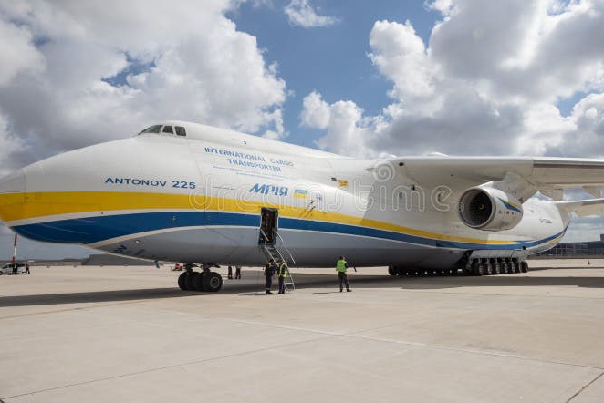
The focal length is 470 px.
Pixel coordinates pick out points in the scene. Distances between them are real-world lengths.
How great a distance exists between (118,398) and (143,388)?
9.6 inches

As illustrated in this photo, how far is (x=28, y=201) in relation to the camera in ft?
31.8

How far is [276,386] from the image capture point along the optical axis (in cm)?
365

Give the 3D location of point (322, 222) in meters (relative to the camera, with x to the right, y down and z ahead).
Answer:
(0.60, 0.62, 13.49)

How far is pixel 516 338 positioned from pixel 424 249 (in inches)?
472

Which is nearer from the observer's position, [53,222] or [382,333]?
[382,333]

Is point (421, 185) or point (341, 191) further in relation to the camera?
point (421, 185)

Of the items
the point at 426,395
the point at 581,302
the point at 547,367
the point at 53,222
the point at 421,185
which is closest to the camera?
the point at 426,395

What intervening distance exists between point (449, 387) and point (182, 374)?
2181 mm

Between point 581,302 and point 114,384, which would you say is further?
point 581,302

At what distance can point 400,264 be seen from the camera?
1725 cm

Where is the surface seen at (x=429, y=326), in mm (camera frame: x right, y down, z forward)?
(1641, 1613, 5978)

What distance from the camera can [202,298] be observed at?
420 inches

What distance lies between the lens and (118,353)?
16.2 feet

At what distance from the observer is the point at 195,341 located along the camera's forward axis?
5448 millimetres

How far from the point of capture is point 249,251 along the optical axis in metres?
12.1

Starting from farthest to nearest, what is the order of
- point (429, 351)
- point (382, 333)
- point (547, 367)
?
point (382, 333) → point (429, 351) → point (547, 367)

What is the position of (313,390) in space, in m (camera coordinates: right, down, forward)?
(0.09, 1.40, 3.51)

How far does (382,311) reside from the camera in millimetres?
7633

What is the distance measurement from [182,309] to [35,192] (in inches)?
159

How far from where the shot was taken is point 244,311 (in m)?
8.09

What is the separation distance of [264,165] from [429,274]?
10.2 m

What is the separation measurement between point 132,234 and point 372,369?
772cm
